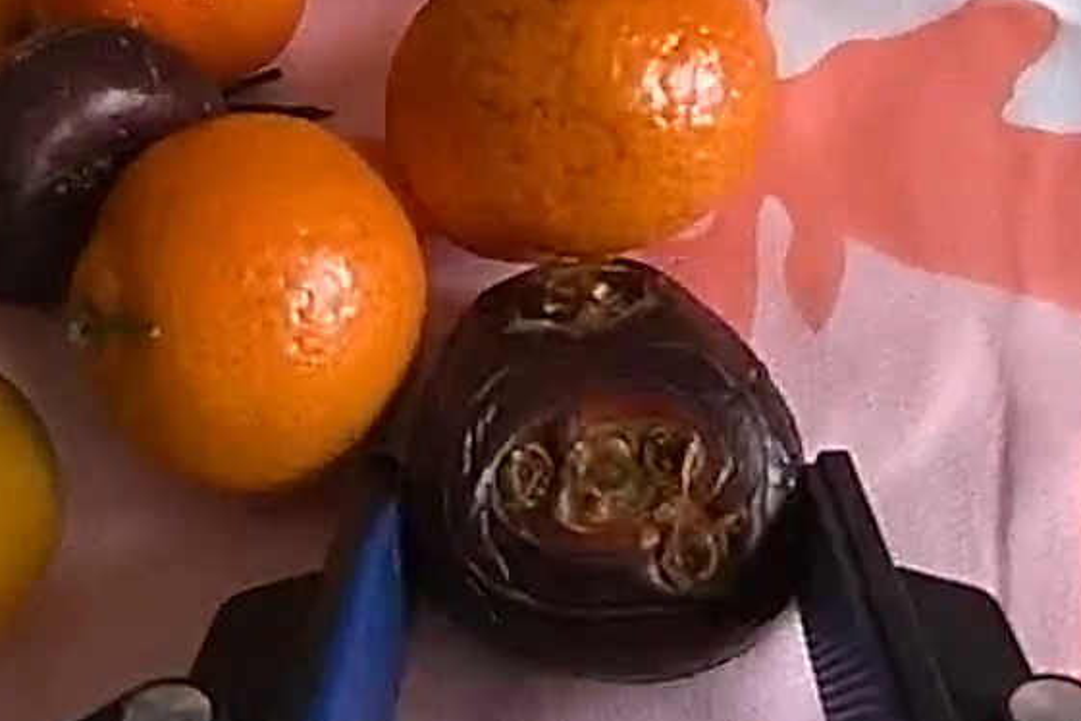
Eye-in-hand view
If I want to set a napkin beside the dark wrinkled fruit seen at (x=606, y=457) on the side away from the orange fruit seen at (x=251, y=282), which side of the dark wrinkled fruit seen at (x=606, y=457) is that in the image, right or left?
right

Does a tool sliding straight from the orange fruit seen at (x=251, y=282) to the dark wrinkled fruit seen at (x=606, y=457) move toward the image's left edge?
no

Rotate this image 180 degrees: would the orange fruit seen at (x=251, y=282) then appear higher than the dark wrinkled fruit seen at (x=606, y=457)?
no

If a loop walks image rows from top to bottom, which of the orange fruit seen at (x=251, y=282) or the dark wrinkled fruit seen at (x=606, y=457) does it hit last?
the dark wrinkled fruit

